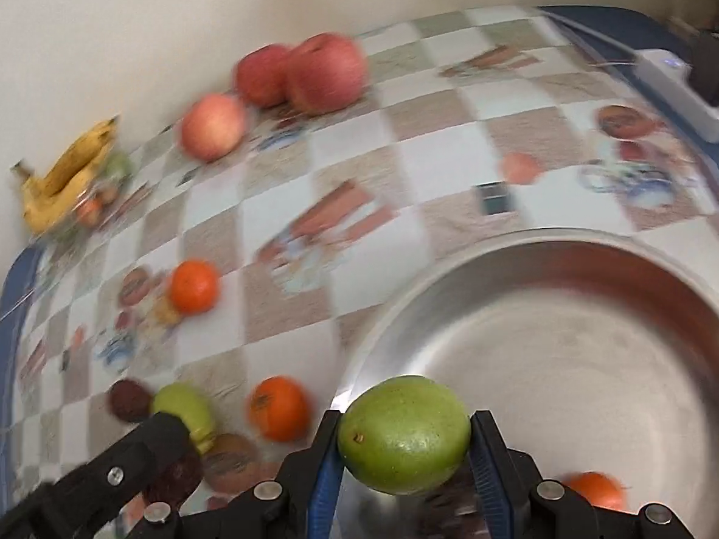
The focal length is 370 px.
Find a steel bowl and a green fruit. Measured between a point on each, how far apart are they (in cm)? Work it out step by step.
Steel bowl: at (603, 358), depth ≈ 17.6 cm
Green fruit: at (404, 435), depth ≈ 8.6 cm
Offset in the image plane ≈ 10.5 cm
Depth offset = 17.6 - 8.6 = 9.0 cm
Distance = √(offset in the image plane² + depth offset²) = √(10.5² + 9.0²) = 13.8 cm
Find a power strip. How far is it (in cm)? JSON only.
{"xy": [660, 70], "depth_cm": 21.8}
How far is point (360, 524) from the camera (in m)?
0.157
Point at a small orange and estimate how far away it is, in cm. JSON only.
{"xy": [278, 407], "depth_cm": 17.6}
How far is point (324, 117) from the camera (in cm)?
29.6
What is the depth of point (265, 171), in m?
0.278
